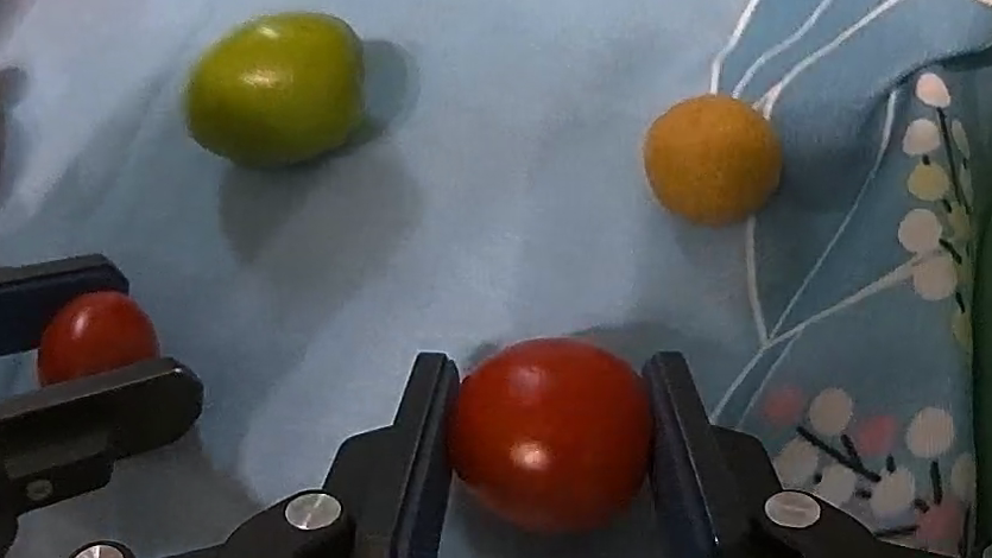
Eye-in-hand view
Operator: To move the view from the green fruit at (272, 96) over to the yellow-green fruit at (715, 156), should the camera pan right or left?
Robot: Right
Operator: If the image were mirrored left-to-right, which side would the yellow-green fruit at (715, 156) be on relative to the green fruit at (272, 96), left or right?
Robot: Left
